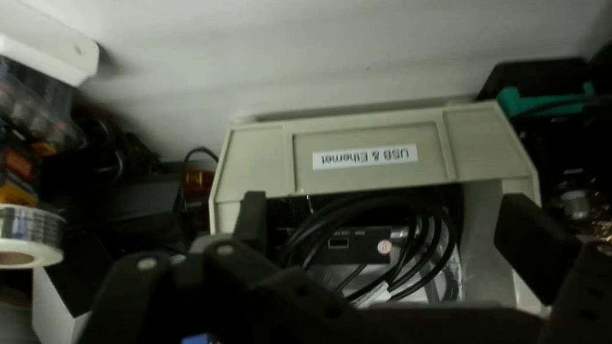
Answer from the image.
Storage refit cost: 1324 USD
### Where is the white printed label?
The label is on the side of the pale plastic bin.

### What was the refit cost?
1324 USD

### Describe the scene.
A pale plastic storage bin holding cables and a small dark device sits among clutter, with a roll of tape off to the left. Dark gripper parts fill the foreground, and a plain light surface is behind the bin.

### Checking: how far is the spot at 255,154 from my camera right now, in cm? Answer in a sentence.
In this image, the depth of the spot at 255,154 is roughly 28.8cm.

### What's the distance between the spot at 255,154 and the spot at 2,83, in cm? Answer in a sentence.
In the real scene, the spot at 255,154 and the spot at 2,83 are separated by 14.8cm, point to point.

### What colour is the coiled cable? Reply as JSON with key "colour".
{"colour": "black"}

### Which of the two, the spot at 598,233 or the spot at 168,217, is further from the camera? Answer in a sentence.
Checking the spot at 598,233 against the spot at 168,217, the farther from the camera turns out to be the spot at 168,217.

